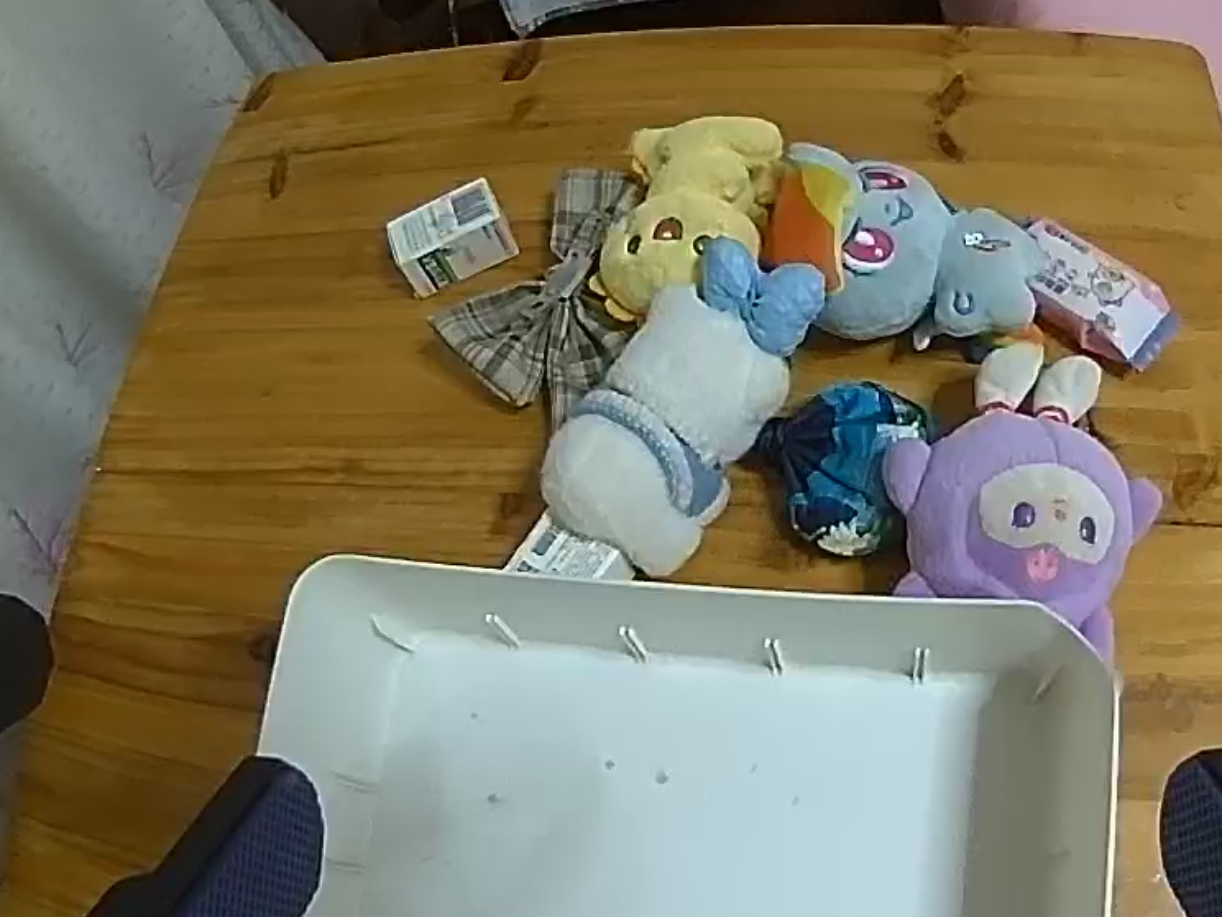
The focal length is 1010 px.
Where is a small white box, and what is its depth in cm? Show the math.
Position in the image: (460, 232)
Edge pixels: (396, 264), (502, 214)
Size in the image = √((502 − 396)² + (264 − 214)²) = 117 px
Actual size ≈ 5.8 cm
Depth = focal length × actual size / size in the image = 1010 × 5.8 / 117 = 50.1 cm
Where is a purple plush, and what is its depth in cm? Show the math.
Position in the image: (1017, 506)
Edge pixels: (882, 470), (1129, 548)
Size in the image = √((1129 − 882)² + (548 − 470)²) = 259 px
Actual size ≈ 10.5 cm
Depth = focal length × actual size / size in the image = 1010 × 10.5 / 259 = 40.9 cm
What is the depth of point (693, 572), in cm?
42.8
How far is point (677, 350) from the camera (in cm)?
41.7
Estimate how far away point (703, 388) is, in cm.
41.6
